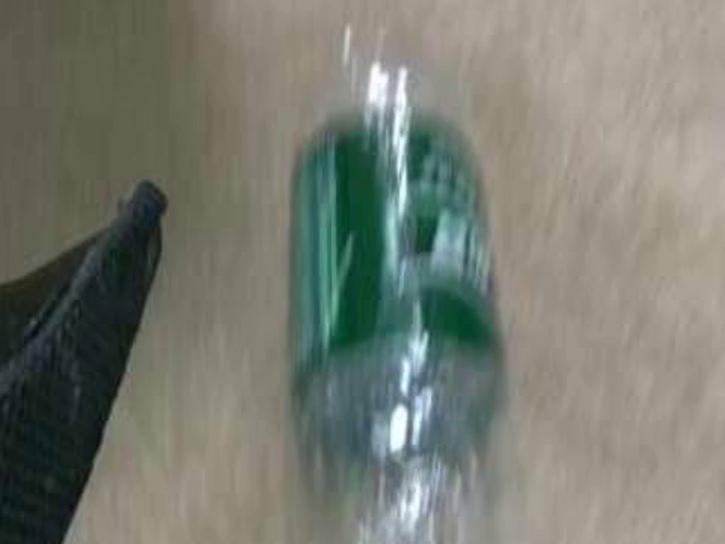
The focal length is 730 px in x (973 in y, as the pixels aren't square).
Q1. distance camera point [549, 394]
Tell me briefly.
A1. The depth is 9.6in.

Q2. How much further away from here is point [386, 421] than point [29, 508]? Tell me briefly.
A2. by 3.7in

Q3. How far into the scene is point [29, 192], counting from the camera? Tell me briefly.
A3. The camera is 10.6in from point [29, 192].

